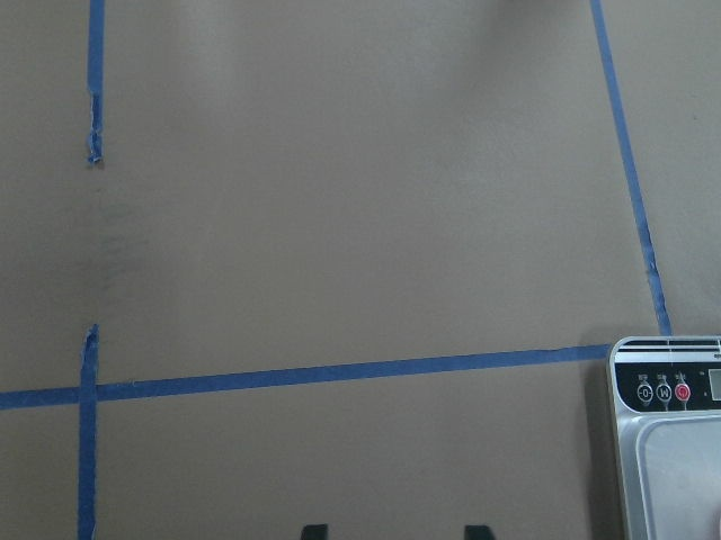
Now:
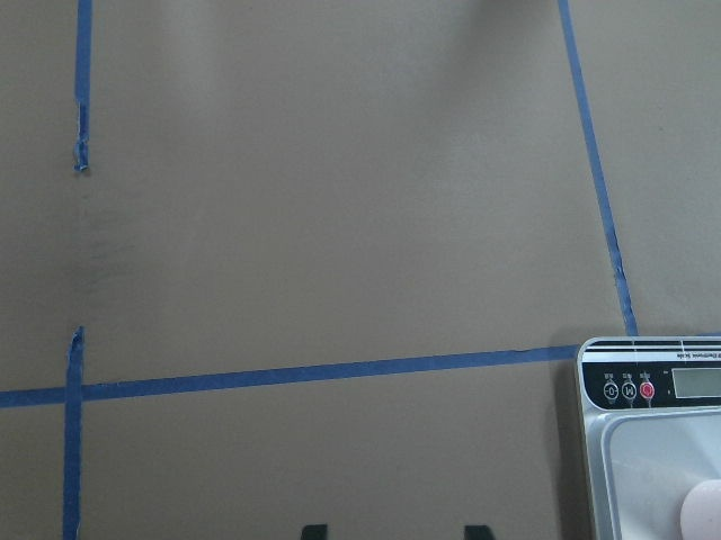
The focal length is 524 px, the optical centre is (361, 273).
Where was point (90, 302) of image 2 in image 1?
[105, 298]
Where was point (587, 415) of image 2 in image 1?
[620, 418]
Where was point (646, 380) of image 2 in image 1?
[681, 382]
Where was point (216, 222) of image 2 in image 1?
[234, 216]
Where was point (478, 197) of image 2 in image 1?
[504, 190]
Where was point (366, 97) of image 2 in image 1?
[388, 85]
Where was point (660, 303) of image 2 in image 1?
[695, 300]
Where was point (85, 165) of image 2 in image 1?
[98, 157]
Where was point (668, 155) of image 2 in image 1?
[703, 146]
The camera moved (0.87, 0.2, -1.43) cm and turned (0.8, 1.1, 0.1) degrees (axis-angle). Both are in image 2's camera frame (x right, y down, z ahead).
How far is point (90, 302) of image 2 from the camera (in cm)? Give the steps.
Same point in image 1: (105, 298)
Lens distortion: small
With the camera's turn undone = (105, 298) rotated by (-0.8, -1.1, -0.1) degrees = (92, 306)
Parallax in y = 306 - 302 = 4 px, too small to triangulate
Depth by eye ≈ 33.9 cm
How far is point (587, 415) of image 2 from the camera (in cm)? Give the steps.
Same point in image 1: (620, 418)
Lens distortion: small
With the camera's turn undone = (620, 418) rotated by (-0.8, -1.1, -0.1) degrees = (609, 424)
Parallax in x = 609 - 587 = 22 px
Pixels from centre = 609 - 361 = 248 px
Depth = (focal length * move right - pixels from centre * move ahead) / parallax = (524 * 0.87 - 248 * (-1.43)) / 22 = (455.88 - (-354.64)) / 22 = 810.52 / 22 = 36.8 cm
